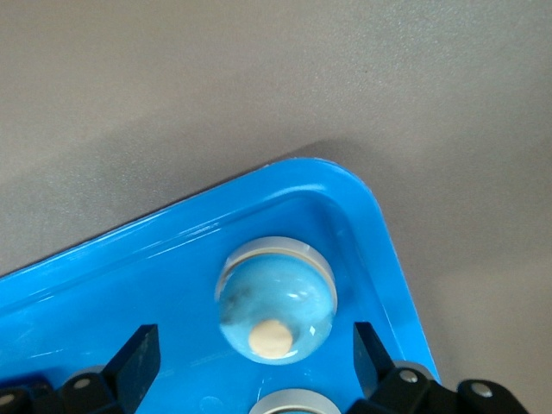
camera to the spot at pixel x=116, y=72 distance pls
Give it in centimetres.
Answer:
16.5 centimetres.
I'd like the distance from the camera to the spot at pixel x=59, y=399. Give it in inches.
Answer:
3.9 inches.
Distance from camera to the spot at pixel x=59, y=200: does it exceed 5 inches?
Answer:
Yes.
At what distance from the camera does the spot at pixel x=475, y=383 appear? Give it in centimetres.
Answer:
9.8 centimetres.
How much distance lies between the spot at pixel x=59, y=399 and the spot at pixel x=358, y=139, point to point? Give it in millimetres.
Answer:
158 millimetres.
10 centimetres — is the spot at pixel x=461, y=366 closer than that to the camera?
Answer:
No.
